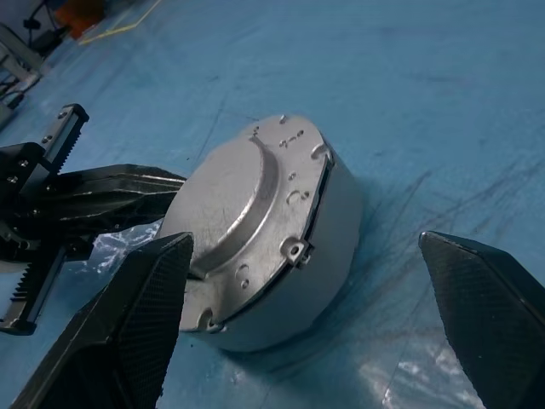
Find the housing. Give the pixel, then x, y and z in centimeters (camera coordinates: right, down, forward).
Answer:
(328, 230), at (1.9, 0.8, 11.0)

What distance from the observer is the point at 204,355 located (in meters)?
0.152

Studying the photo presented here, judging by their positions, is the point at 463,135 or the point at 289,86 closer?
the point at 463,135

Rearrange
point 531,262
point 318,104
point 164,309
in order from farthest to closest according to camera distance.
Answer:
1. point 318,104
2. point 531,262
3. point 164,309

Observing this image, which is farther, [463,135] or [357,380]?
[463,135]

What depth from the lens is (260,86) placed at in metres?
0.269

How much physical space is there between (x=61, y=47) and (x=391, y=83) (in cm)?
102.3

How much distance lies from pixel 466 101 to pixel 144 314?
17.0 centimetres

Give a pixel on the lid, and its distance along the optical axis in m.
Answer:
[248, 204], 0.109 m

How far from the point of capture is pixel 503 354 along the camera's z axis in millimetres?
67

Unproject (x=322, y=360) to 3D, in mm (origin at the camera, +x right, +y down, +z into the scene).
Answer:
(20, 58, 124)

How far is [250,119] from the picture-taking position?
0.813ft

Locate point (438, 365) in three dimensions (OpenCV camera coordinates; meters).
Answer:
(0.055, 0.051, 0.107)

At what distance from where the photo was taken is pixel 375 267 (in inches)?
5.31

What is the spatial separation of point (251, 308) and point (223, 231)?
0.026 m

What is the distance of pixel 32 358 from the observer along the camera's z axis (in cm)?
21.6

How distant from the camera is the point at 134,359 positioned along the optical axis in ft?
0.211

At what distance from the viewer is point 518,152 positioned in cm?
13.4

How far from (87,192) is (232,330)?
10.1 centimetres
